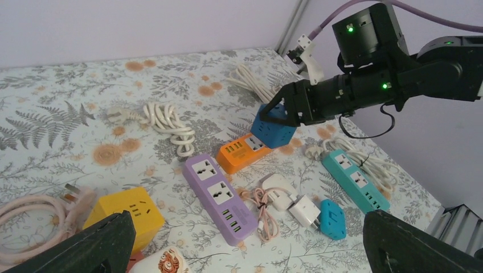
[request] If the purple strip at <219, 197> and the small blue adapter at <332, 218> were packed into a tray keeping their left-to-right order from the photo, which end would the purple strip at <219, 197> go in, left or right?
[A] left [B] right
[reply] A
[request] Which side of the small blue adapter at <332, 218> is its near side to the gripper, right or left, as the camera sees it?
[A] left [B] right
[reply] A
